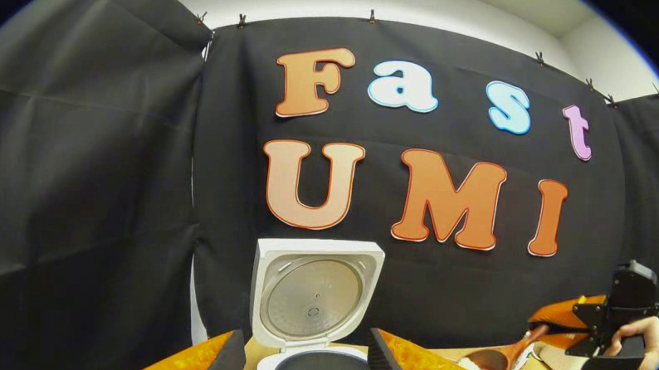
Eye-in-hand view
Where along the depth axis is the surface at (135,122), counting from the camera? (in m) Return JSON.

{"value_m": 0.626}

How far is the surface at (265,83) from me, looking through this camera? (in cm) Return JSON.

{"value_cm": 93.3}

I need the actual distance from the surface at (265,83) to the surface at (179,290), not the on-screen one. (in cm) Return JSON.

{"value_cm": 93.7}

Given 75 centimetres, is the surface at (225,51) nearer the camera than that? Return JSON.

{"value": false}

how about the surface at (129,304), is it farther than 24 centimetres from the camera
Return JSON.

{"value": true}

